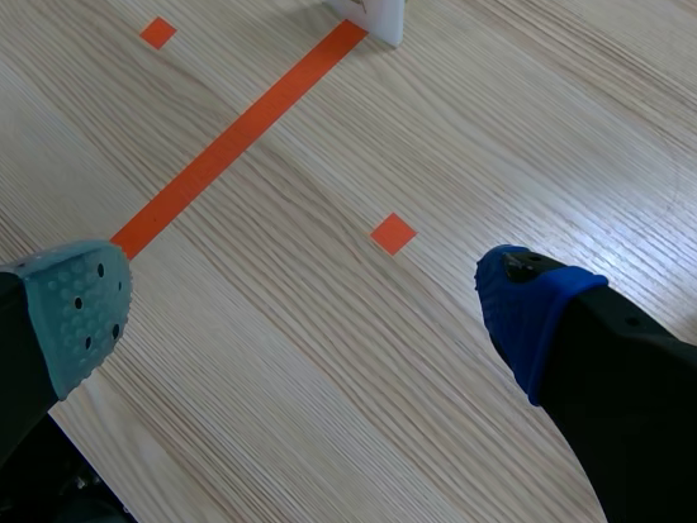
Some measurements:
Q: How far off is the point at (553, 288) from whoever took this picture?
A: 93 mm
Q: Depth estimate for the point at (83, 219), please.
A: 309 mm
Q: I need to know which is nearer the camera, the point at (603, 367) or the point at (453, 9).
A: The point at (603, 367)
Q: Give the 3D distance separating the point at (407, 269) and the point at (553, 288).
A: 200 mm
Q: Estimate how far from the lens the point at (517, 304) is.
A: 103 mm
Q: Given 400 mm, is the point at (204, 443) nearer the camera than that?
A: Yes
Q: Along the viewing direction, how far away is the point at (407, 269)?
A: 293 mm
